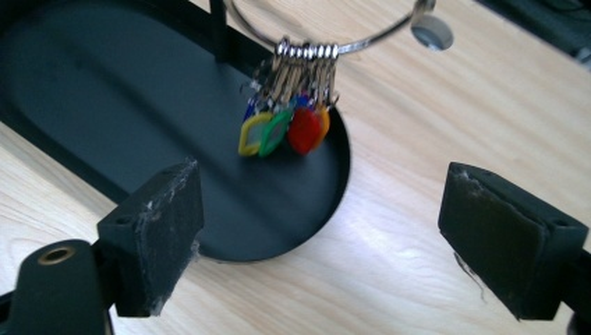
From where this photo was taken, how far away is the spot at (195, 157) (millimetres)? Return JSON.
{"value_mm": 228}

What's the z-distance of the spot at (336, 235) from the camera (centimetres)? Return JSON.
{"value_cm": 22.7}

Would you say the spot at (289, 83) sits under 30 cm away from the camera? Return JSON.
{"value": true}

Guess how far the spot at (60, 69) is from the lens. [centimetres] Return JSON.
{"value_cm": 23.6}

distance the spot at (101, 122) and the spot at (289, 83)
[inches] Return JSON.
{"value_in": 5.9}

